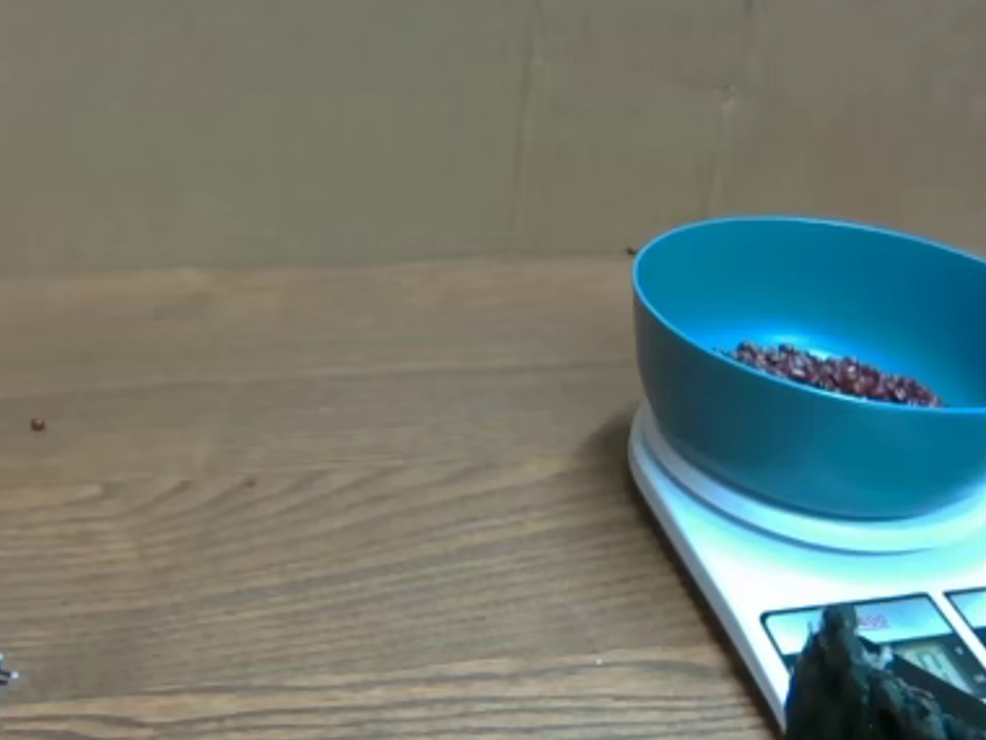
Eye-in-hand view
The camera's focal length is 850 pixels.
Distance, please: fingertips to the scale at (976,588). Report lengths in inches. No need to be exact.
12
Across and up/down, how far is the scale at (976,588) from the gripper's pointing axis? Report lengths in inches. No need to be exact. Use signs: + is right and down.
8, 5
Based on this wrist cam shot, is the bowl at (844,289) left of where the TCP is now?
no
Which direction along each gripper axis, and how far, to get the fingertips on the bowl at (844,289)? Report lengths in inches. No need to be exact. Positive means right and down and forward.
8, 3, 12
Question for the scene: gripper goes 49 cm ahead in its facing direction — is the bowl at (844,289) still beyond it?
no
